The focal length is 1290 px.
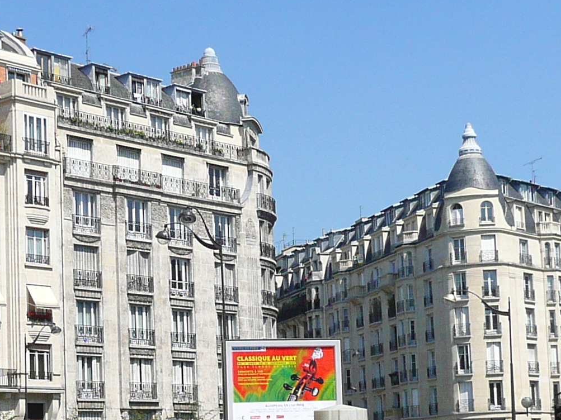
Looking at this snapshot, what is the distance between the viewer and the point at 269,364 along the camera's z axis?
35666 millimetres

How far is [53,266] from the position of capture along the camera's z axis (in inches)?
2690

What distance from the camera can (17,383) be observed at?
6485 cm

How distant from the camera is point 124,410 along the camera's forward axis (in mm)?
70345

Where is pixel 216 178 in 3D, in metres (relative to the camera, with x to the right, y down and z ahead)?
(-3.96, -1.89, 79.68)

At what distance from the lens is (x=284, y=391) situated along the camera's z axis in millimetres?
35532

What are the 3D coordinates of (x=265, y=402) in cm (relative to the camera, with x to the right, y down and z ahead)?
(-41, 532, 3527)

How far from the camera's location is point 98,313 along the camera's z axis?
231 ft

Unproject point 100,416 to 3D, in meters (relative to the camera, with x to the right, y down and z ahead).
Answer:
(-9.84, 11.31, 69.33)

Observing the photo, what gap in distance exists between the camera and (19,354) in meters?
65.5

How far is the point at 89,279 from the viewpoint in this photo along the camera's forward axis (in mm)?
70091

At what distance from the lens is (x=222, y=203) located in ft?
259
